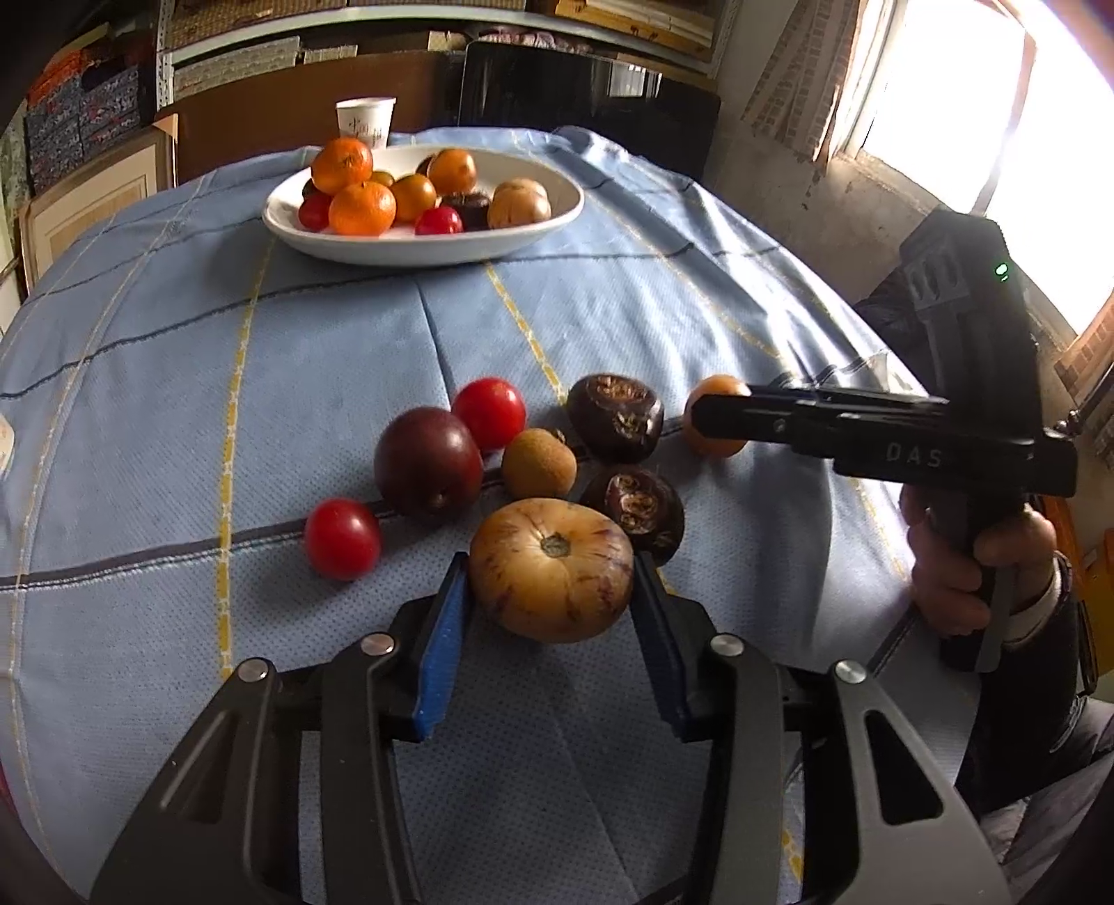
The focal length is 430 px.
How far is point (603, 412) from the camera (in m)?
0.174
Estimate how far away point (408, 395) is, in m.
0.185
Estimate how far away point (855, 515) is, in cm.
19.0
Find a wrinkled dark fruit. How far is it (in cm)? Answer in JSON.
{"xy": [634, 507], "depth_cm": 14.7}
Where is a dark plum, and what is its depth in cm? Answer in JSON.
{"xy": [427, 457], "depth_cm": 13.0}
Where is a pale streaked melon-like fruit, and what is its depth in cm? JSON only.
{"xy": [552, 568], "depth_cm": 10.7}
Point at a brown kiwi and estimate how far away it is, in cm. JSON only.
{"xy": [538, 463], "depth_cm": 15.0}
